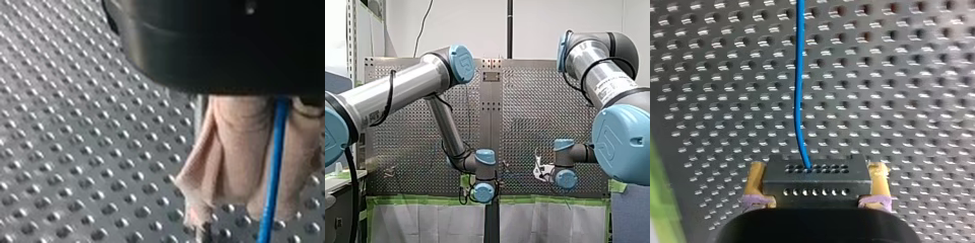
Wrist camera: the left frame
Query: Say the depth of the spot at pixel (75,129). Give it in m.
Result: About 0.392 meters.
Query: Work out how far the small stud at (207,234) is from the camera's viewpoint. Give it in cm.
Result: About 29.7 centimeters.
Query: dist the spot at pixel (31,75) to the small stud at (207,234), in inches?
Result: About 8.7 inches.
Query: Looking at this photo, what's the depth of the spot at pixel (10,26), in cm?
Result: About 51.9 centimeters.
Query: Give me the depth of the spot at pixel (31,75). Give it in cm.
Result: About 45.0 centimeters.
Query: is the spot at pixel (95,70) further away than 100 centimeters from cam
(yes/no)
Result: No.
